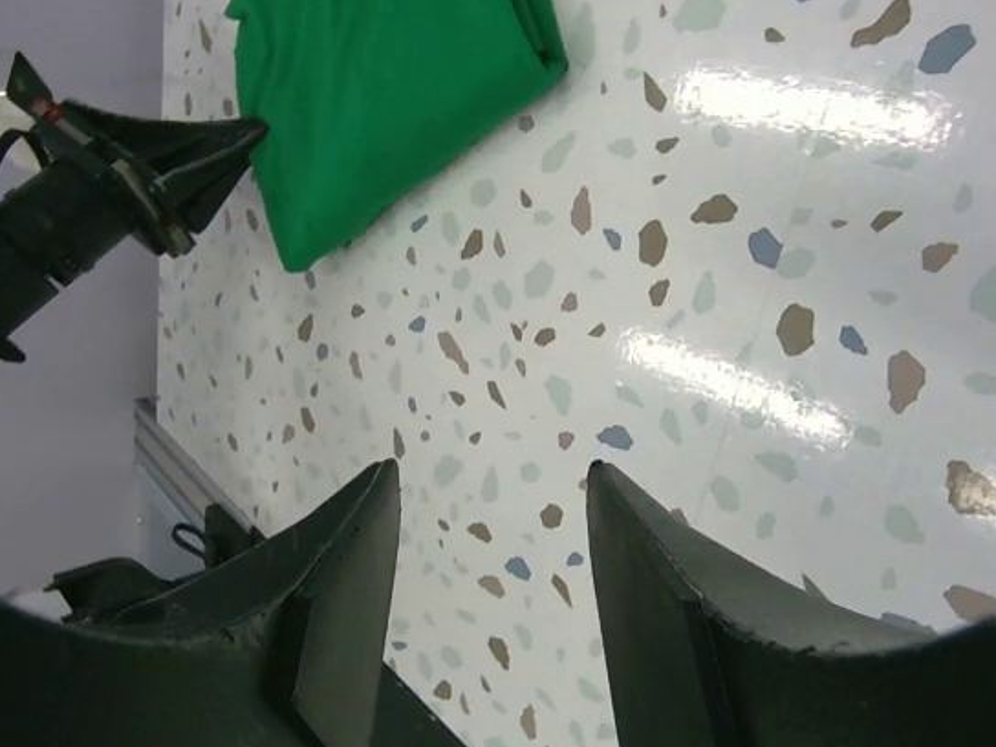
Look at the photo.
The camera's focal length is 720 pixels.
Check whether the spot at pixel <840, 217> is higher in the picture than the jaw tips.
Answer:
Yes
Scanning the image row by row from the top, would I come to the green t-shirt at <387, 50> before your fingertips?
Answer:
Yes
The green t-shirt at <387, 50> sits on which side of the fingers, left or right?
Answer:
Left
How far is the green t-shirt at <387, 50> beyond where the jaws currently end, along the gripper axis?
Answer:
About 27 centimetres
